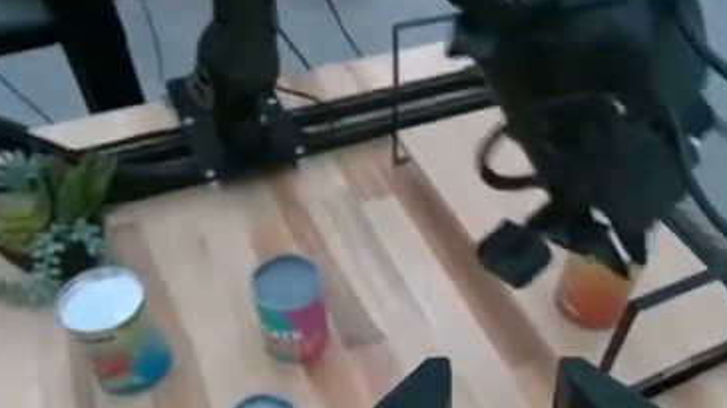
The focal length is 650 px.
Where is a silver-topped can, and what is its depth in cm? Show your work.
Location: (124, 345)
Edge pixels: (85, 271), (143, 388)
Size in pixels = sqrt((143 - 85)^2 + (388 - 271)^2) = 131 px
True size ≈ 11.5 cm
Depth = focal length * true size / size in pixels = 650 * 11.5 / 131 = 57.1 cm
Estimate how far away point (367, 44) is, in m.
2.599
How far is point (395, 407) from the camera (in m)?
0.083
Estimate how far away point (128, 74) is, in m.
0.990
